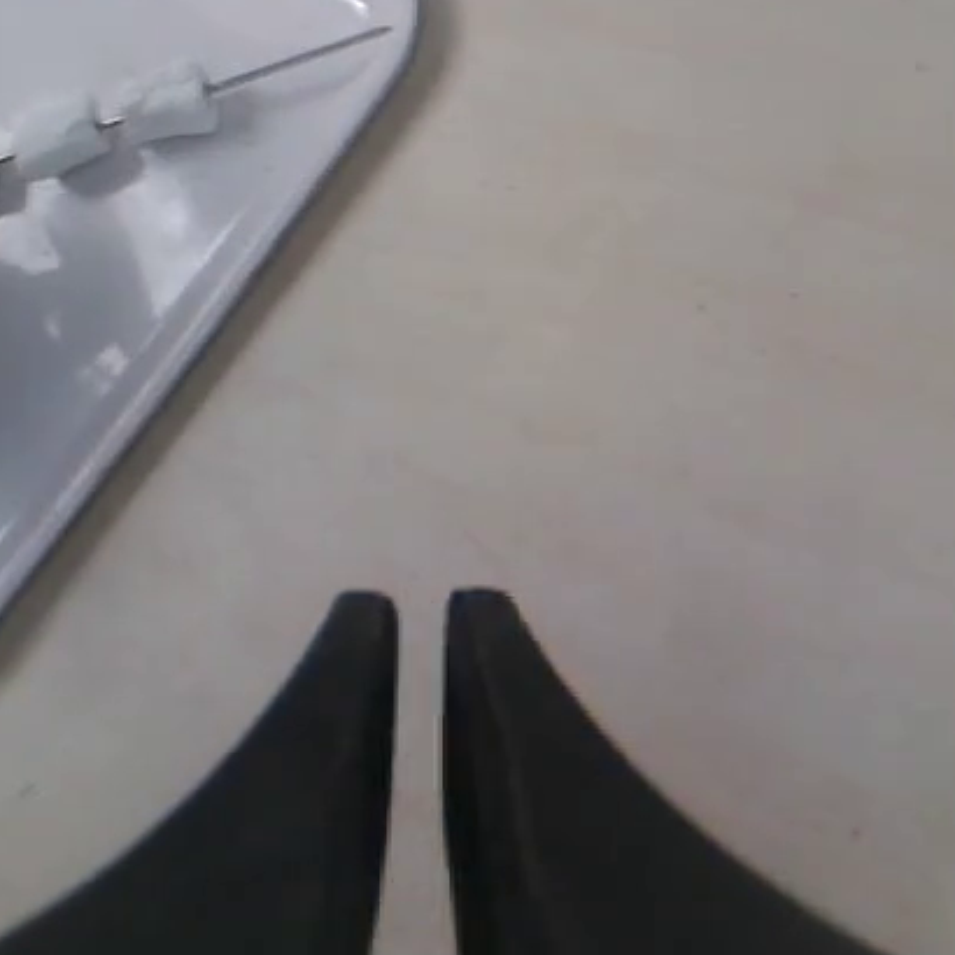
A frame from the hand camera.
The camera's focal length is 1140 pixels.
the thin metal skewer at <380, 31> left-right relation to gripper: Left.
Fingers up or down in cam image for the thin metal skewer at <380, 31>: Up.
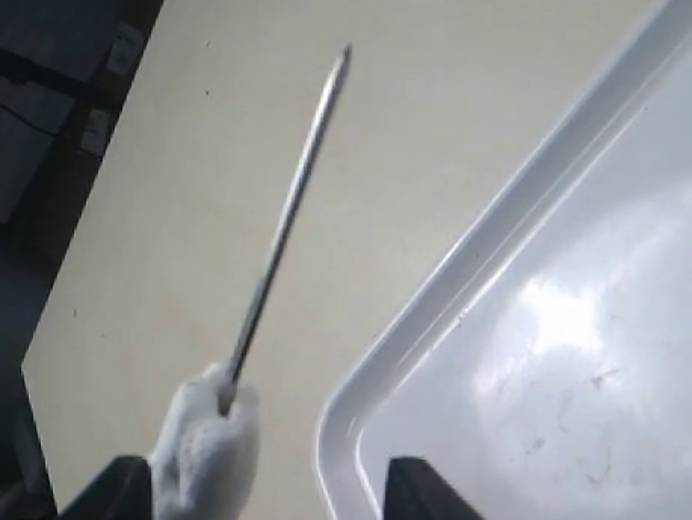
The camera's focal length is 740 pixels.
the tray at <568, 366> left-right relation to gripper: Right.
